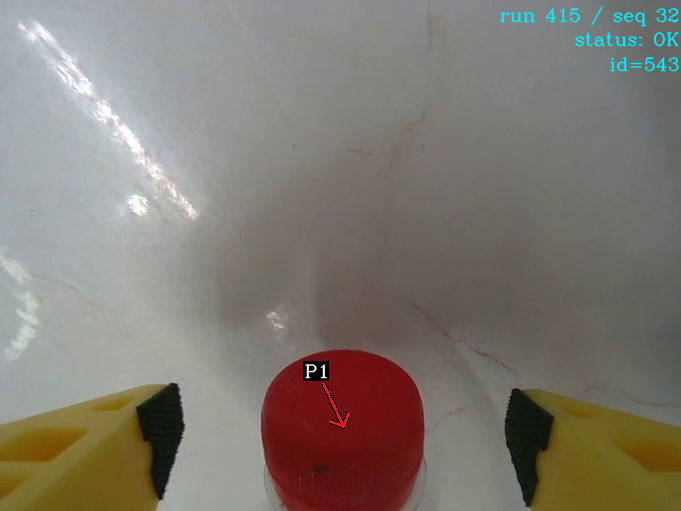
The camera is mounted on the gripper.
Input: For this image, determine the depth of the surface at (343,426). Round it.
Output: 3 inches
